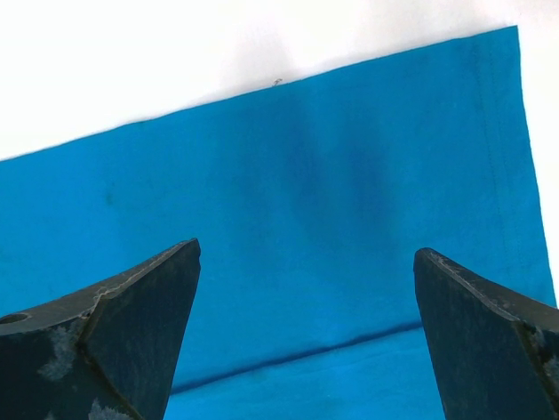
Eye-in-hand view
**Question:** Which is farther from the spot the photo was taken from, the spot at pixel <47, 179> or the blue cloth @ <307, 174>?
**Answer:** spot at pixel <47, 179>

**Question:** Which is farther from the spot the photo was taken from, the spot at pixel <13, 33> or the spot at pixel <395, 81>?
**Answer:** spot at pixel <13, 33>

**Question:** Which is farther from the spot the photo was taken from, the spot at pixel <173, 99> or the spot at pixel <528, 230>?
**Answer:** spot at pixel <173, 99>

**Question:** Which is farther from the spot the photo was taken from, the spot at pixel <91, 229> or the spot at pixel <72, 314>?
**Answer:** spot at pixel <91, 229>

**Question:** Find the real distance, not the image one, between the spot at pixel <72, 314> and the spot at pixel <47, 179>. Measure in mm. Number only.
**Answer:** 212

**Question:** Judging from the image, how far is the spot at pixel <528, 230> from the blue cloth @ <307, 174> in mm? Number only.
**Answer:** 124

